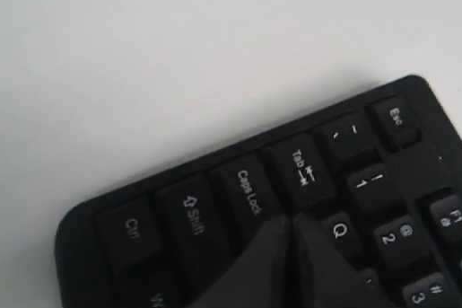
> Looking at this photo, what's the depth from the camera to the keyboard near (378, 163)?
roughly 15.0 cm
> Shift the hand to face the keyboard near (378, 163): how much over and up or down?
3.0 cm to the right, 1.5 cm up
